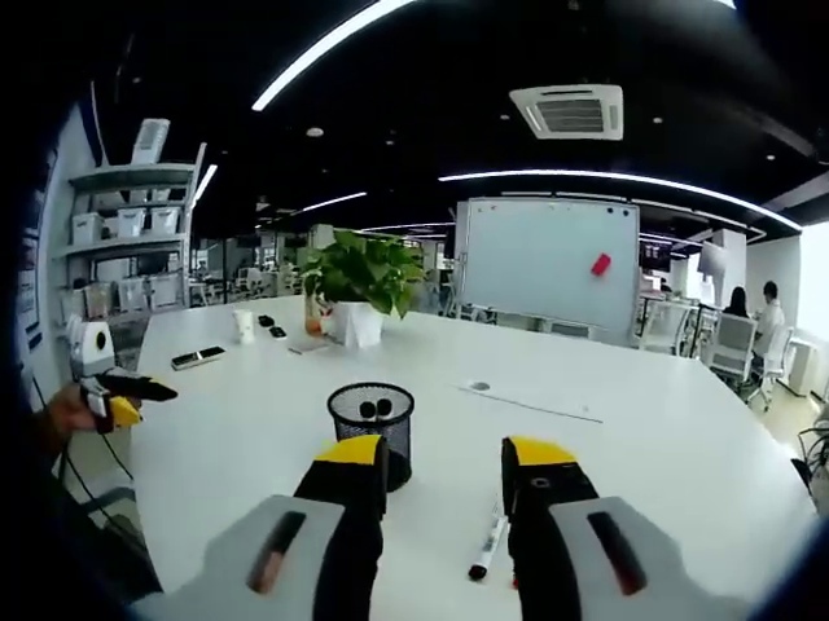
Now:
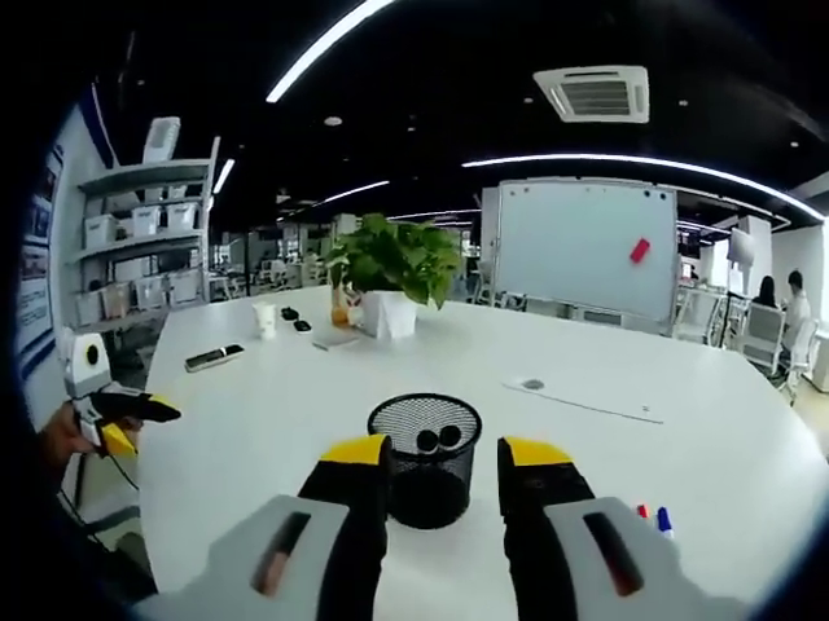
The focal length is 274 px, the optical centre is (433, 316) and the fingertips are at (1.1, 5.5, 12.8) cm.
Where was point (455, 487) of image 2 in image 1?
[397, 463]
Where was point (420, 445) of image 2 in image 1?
[363, 415]
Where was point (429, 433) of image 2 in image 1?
[369, 404]
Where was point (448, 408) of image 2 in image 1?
[392, 394]
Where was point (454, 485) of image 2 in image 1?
[396, 462]
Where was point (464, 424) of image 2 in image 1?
[403, 406]
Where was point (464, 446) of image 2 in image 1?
[399, 417]
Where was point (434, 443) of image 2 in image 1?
[373, 413]
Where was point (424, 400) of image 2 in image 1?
[373, 388]
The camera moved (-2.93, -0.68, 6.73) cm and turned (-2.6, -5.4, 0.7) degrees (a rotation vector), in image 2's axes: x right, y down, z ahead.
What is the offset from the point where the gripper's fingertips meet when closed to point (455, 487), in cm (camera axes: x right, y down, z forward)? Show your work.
In image 1: (397, 463)
Lens distortion: too large to triangulate
Depth by eye: about 17.8 cm
Right of the camera: about 1.7 cm
Down from the camera: about 13.0 cm
From the fingertips = (right, down, depth) - fingertips = (1.7, 13.0, 17.8) - (1.1, 5.5, 12.8) = (0.6, 7.5, 5.0) cm
Would closing now pinch that exact spot? no
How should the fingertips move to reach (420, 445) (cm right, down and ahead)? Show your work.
In image 1: (363, 415)
Lens distortion: small
Corrected for the turn = (363, 415) rotated by (2.6, 5.4, -0.7) degrees = (392, 400)
Disparity in y = 400 - 445 = -45 px
Pixels from centre = 400 - 316 = 84 px
Depth = (focal length * move down - pixels from centre * move ahead) / disparity = (274 * (-0.68) - 84 * 6.73) / (-45) = (-186.32 - 565.32) / (-45) = -751.64 / (-45) = 16.7 cm
Right of the camera: about -0.8 cm
Down from the camera: about 8.6 cm
From the fingertips = (right, down, depth) - fingertips = (-0.8, 8.6, 16.7) - (1.1, 5.5, 12.8) = (-1.9, 3.1, 3.9) cm
Would closing now pinch that exact spot? no
